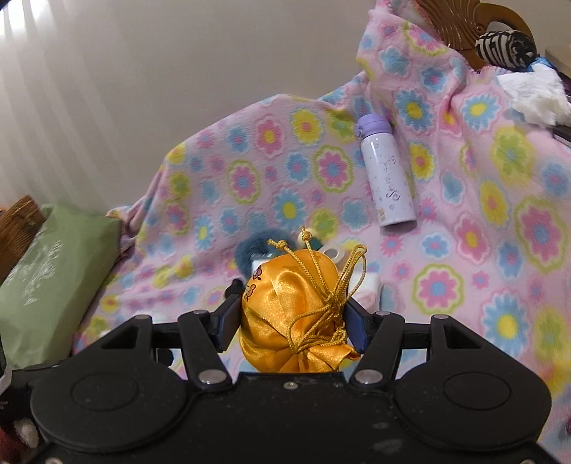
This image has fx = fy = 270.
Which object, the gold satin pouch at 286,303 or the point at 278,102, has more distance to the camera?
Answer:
point at 278,102
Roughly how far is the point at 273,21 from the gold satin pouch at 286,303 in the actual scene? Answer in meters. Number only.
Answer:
0.490
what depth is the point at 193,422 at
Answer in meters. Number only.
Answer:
0.041
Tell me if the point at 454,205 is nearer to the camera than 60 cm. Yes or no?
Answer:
Yes.
